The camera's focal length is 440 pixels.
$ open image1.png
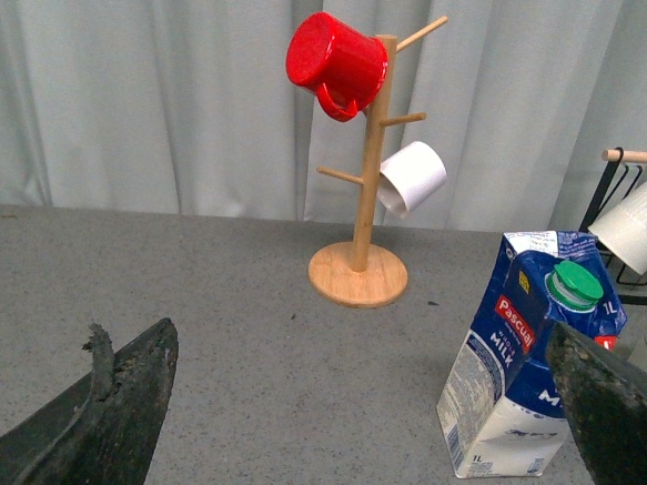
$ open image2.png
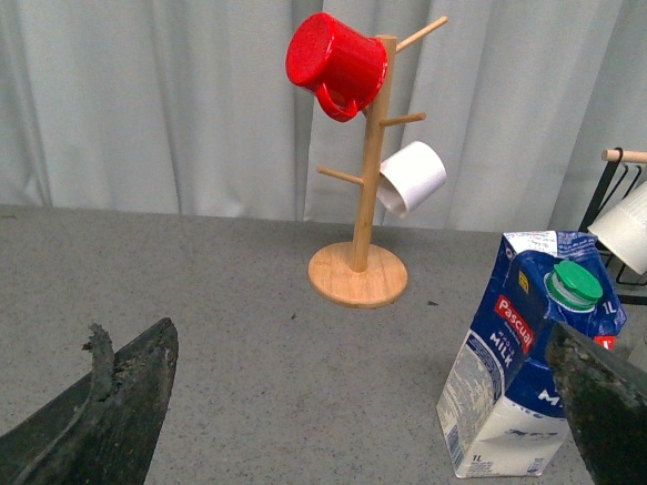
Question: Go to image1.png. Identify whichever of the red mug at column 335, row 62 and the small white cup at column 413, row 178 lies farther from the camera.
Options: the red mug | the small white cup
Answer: the small white cup

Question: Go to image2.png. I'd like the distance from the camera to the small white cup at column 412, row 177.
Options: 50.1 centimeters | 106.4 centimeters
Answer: 50.1 centimeters

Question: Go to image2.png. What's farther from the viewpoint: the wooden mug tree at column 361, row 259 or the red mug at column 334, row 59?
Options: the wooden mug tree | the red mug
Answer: the wooden mug tree

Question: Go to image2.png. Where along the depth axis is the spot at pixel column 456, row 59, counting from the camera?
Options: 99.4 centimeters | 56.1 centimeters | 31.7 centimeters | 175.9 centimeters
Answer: 56.1 centimeters

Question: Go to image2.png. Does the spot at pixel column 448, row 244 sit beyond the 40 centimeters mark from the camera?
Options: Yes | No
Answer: Yes

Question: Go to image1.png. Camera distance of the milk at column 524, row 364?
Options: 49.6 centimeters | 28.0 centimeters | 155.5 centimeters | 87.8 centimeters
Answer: 28.0 centimeters

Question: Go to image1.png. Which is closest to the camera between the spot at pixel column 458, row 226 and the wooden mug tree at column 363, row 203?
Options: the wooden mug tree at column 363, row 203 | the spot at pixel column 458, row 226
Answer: the wooden mug tree at column 363, row 203

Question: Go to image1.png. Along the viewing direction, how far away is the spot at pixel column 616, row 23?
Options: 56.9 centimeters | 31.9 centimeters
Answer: 56.9 centimeters

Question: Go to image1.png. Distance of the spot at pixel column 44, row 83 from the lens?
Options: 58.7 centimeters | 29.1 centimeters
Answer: 58.7 centimeters

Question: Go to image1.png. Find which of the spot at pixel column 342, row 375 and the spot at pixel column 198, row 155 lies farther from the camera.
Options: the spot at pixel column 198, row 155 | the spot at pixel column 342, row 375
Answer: the spot at pixel column 198, row 155

